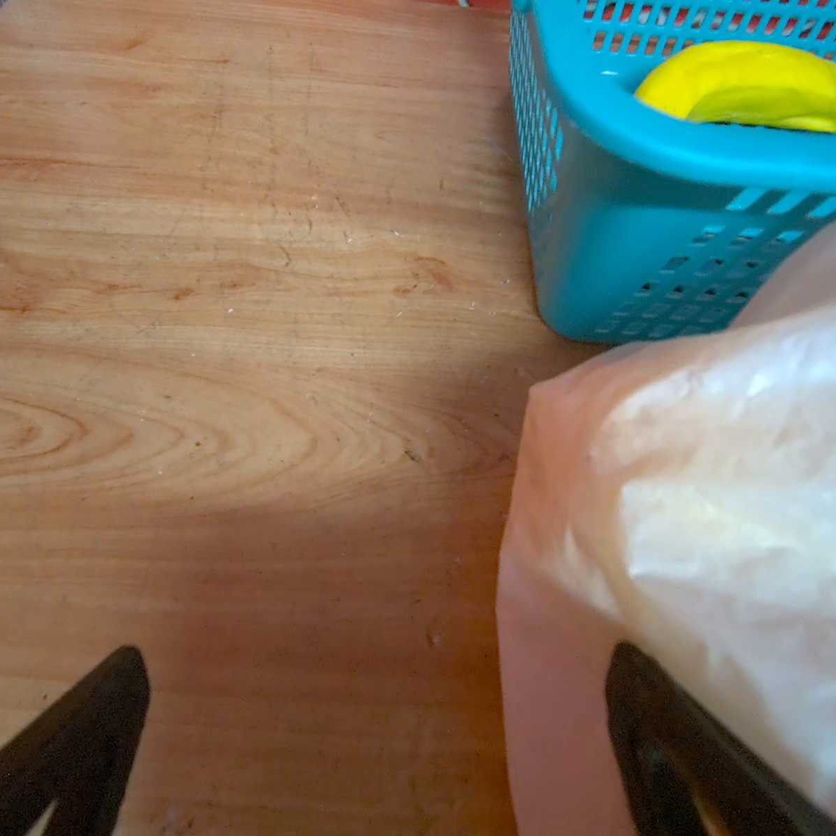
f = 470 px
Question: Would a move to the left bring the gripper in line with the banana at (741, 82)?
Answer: No.

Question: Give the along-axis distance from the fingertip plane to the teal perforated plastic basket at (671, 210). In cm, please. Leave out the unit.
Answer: 7.1

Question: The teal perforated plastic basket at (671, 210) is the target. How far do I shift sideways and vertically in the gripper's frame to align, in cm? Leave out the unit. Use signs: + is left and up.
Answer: (-8.2, 7.4)

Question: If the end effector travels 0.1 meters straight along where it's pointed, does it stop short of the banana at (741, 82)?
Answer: Yes.

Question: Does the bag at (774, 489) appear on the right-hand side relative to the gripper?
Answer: Yes.

